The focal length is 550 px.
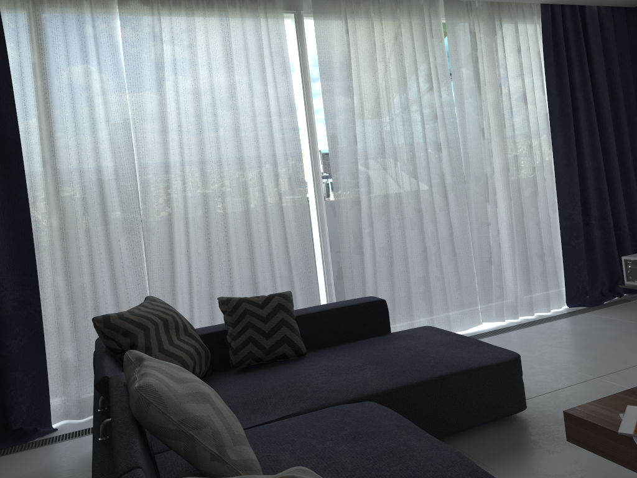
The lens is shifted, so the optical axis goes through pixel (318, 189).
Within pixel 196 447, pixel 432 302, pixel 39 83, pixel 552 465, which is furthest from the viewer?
pixel 432 302

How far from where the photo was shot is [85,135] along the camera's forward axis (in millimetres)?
3340

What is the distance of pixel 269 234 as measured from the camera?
369 cm

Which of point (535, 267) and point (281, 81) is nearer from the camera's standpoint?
point (281, 81)

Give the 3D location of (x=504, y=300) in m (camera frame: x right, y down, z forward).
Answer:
(1.48, 0.88, 4.37)

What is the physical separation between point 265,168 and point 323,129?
0.60 meters

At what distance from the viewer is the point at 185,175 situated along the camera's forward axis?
352 centimetres

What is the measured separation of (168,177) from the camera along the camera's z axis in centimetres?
342

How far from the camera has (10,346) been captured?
9.92 ft

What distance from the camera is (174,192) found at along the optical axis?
3516 mm

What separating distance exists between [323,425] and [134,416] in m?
0.76

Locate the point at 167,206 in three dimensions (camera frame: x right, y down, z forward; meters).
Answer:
(-0.94, 0.11, 3.42)

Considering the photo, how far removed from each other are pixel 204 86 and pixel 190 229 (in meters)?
0.94

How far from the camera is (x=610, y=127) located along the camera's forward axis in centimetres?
479

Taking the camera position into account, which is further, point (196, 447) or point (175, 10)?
point (175, 10)

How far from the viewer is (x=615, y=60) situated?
4889mm

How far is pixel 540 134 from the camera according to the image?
4.62 metres

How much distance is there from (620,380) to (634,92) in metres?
3.07

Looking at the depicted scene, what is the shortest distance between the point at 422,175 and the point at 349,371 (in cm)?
200

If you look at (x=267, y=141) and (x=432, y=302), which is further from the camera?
(x=432, y=302)

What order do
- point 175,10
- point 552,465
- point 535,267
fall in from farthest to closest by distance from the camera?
point 535,267 → point 175,10 → point 552,465

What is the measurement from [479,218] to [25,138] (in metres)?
3.21

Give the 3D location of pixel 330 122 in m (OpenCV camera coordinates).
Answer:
(0.08, -0.47, 3.86)
